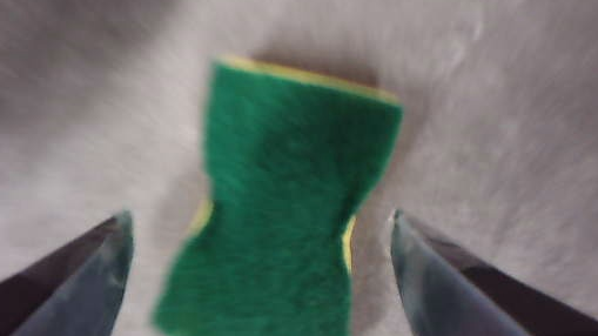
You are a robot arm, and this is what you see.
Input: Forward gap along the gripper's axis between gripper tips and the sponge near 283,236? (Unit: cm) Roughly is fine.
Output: Approximately 4 centimetres.
